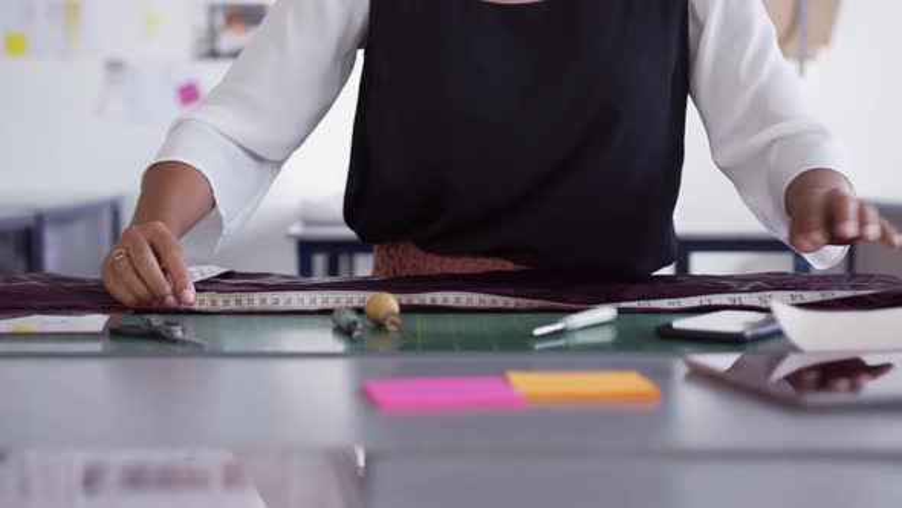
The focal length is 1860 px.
<question>Let me check the distance from the measuring tape at [497, 300] to the orange sticky note at [584, 386].</question>
<answer>0.35 m.</answer>
<question>Give an estimate of the overall length of the pink sticky note at [442, 395].</question>
<answer>0.09 m.</answer>
<question>Determine the length of the orange sticky note at [584, 386].</question>
<answer>0.08 m.</answer>
<question>How wide does the white pen at [580, 320] measure?</question>
<answer>0.01 m.</answer>
<question>How much distance separates the camera from the scissors at [152, 329]?</question>
<answer>1.21 m.</answer>
<question>Estimate the camera's range to the measuring tape at [497, 300].</question>
<answer>1.37 m.</answer>
